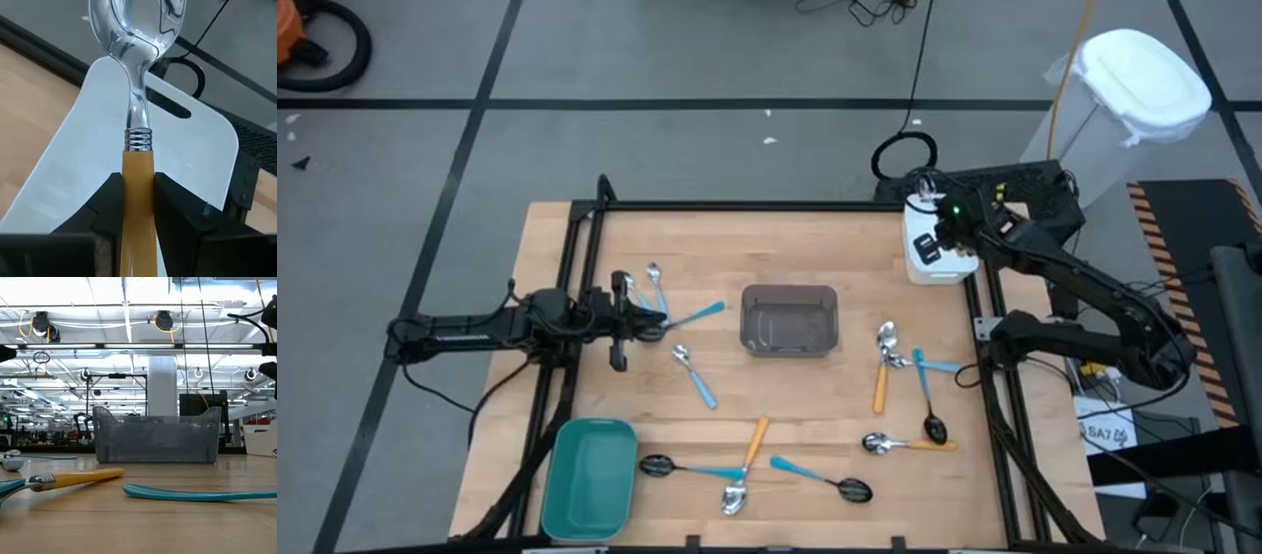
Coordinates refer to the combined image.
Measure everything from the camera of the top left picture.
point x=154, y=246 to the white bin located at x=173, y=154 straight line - 0.140 m
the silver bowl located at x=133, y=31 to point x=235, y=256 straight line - 0.086 m
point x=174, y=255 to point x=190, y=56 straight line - 1.694 m
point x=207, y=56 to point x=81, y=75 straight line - 1.589 m
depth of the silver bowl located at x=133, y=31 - 0.101 m
